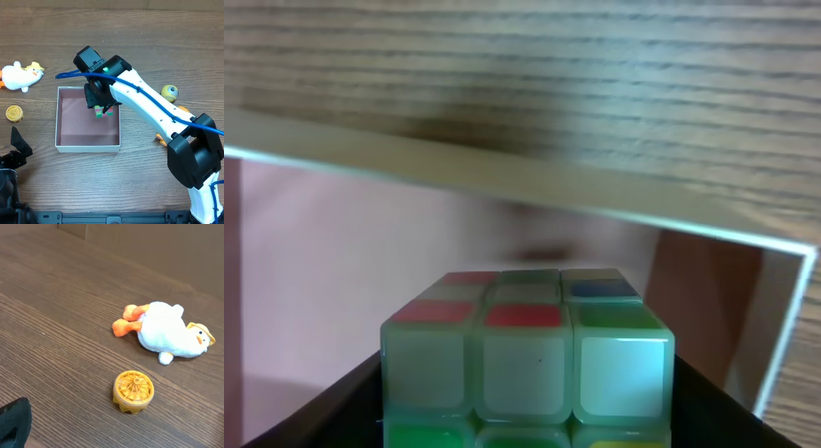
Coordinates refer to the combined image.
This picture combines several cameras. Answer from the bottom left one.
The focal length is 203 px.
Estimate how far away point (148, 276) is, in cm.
56.6
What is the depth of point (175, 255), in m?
0.562
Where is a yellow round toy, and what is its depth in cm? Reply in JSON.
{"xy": [133, 391], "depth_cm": 24.6}
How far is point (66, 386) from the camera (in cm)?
25.7
